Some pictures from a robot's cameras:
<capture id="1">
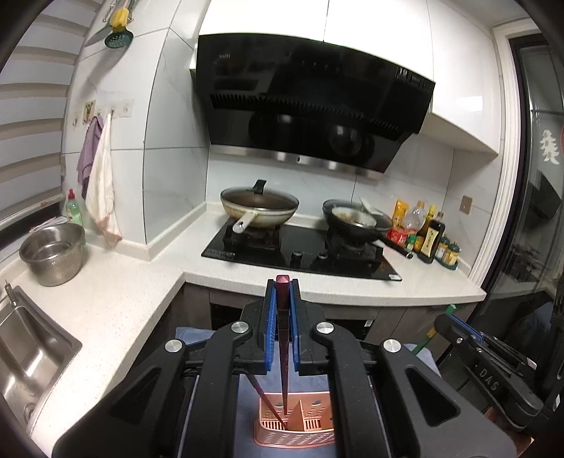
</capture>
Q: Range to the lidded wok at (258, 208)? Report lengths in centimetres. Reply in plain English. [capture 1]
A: Maybe 77.9 centimeters.
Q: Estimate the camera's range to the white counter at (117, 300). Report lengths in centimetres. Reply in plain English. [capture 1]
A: 41.8 centimeters from the camera.
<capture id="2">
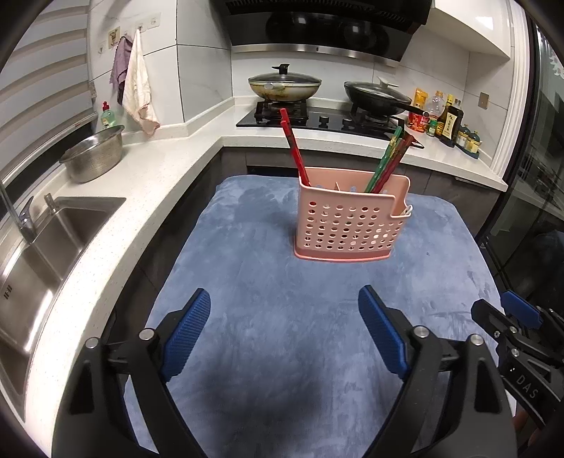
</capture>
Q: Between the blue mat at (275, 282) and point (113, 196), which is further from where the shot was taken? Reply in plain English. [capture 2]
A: Point (113, 196), it's more distant.
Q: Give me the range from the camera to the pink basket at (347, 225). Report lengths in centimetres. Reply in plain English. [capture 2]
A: Maybe 31.6 centimeters.
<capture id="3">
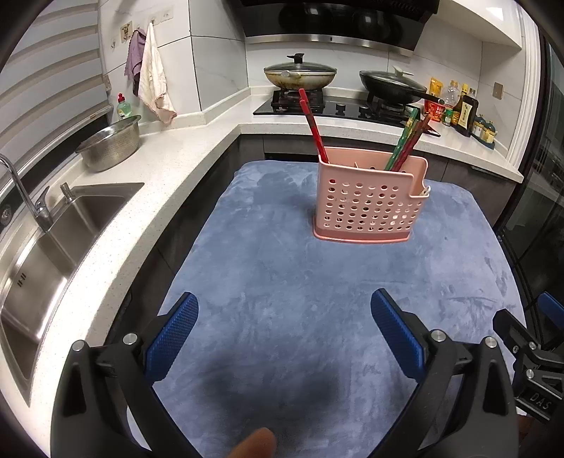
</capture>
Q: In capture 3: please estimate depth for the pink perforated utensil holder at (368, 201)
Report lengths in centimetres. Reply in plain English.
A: Maybe 30.5 centimeters.
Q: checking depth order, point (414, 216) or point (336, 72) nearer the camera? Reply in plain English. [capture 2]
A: Point (414, 216), I think.
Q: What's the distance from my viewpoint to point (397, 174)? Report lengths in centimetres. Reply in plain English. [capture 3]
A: Looks like 25.9 centimeters.
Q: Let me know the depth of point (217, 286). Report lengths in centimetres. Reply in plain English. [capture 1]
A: I'd say 62.9 centimeters.
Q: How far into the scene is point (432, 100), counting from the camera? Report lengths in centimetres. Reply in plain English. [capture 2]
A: Maybe 89.5 centimeters.
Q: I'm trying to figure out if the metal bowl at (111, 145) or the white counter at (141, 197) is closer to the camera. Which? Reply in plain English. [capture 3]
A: Closer: the white counter
